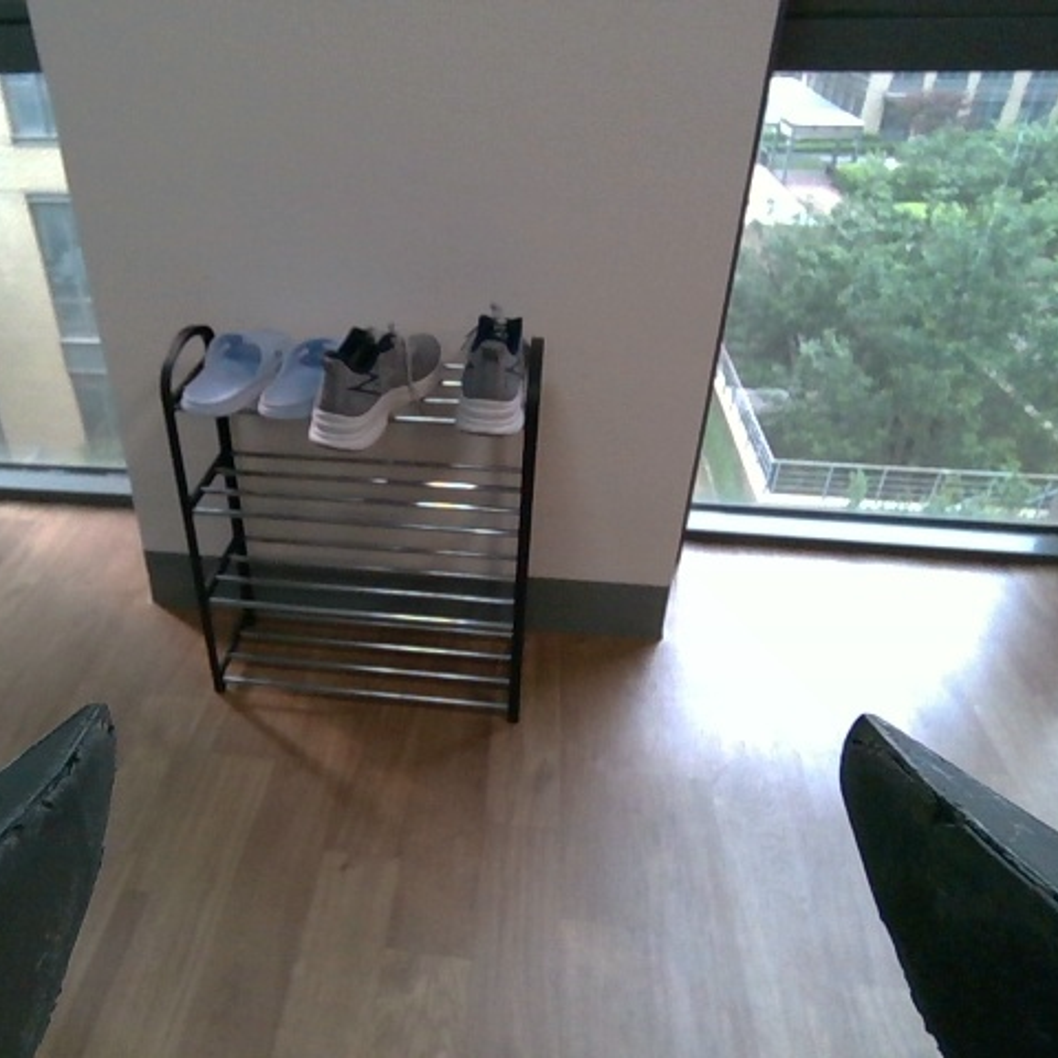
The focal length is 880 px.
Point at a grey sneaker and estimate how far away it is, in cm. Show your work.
Location: (375, 375)
Endpoints: (364, 446), (392, 330)
Size in the image = √((392 − 364)² + (446 − 330)²) = 119 px
True size ≈ 15.8 cm
Distance = focal length × true size ÷ size in the image = 880 × 15.8 ÷ 119 = 116.8 cm
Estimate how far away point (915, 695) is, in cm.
129.9
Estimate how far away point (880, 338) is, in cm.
155.1
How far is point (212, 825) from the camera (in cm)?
111.6
